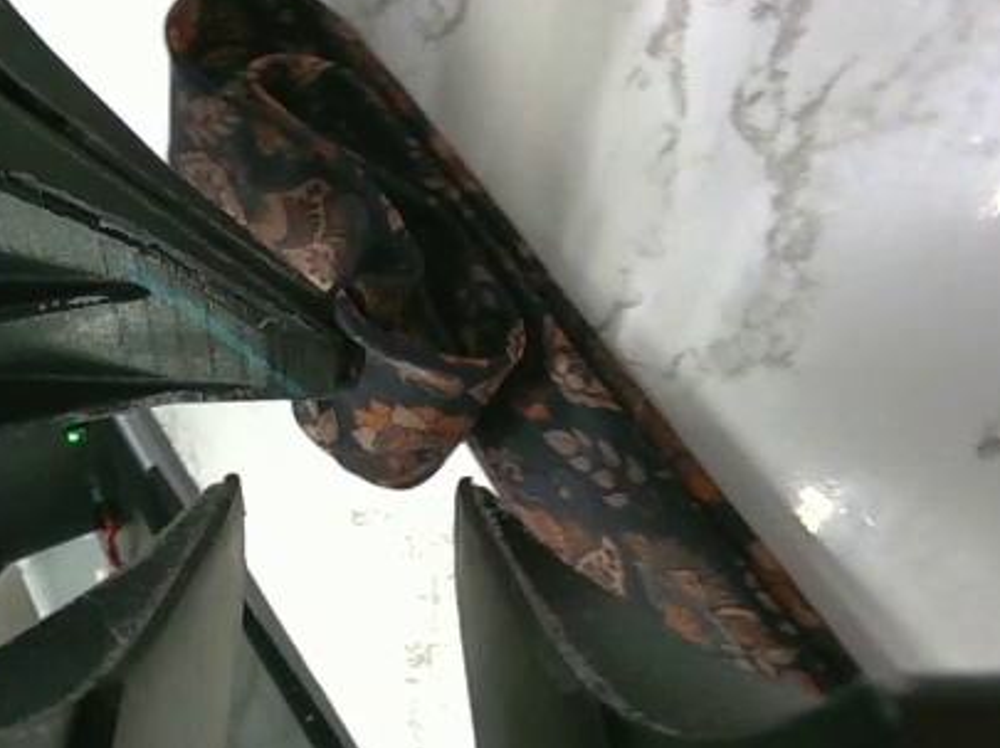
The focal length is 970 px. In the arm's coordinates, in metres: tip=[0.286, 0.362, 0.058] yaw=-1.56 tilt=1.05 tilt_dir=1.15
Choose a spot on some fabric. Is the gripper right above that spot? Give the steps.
Fabric: pixel (297, 132)
Where the gripper would land: (516, 440)
Error right in the picture ≈ -0.048 m
Error up in the picture ≈ 0.045 m
Picture right, in the arm's axes = (cos(yaw), sin(yaw)) = (cos(-1.56), sin(-1.56)) = (0.011, -1.000)
Picture up, in the arm's axes = (-sin(yaw), cos(yaw)) = (1.000, 0.011)
Move = error right · picture right + error up · picture up = -0.048 · (0.011, -1.000) + 0.045 · (1.000, 0.011) = (0.044, 0.048) m
Target = tip + move = (0.286, 0.362) + (0.044, 0.048) = (0.330, 0.410) m
Distance to move = √(0.044² + 0.048²) = 0.065 m
Lined up (within 0.02 m)? 0.065 ≥ 0.02, so no
